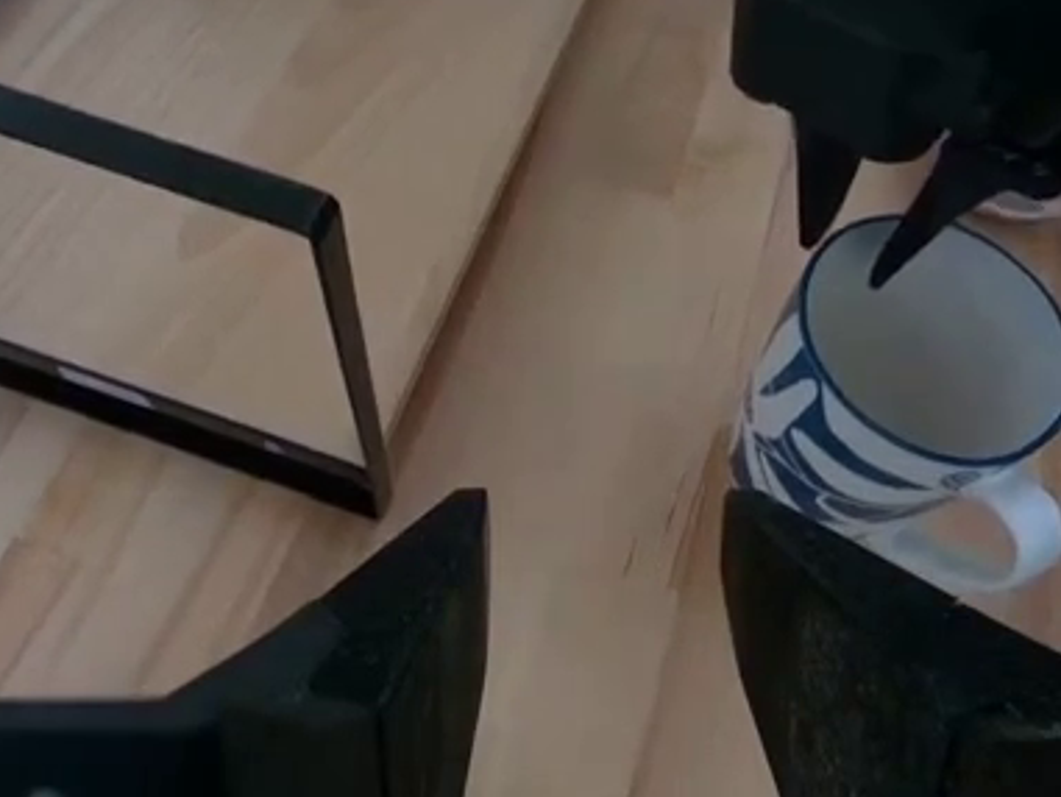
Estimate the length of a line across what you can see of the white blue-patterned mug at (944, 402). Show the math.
Physical size ≈ 7.7 cm
Opposite edges: (782, 322), (1036, 448)
Size in the image = √((1036 − 782)² + (448 − 322)²) = 284 px
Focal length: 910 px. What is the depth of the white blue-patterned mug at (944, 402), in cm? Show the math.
Distance from the camera = focal length × physical size / size in the image = 910 × 7.7 / 284 = 24.7 cm
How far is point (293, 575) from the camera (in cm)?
32.0
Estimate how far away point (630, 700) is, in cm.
31.1
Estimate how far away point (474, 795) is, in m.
0.293
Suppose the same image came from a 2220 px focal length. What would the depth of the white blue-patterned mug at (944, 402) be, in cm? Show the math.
Distance from the camera = focal length × physical size / size in the image = 2220 × 7.7 / 284 = 60.2 cm
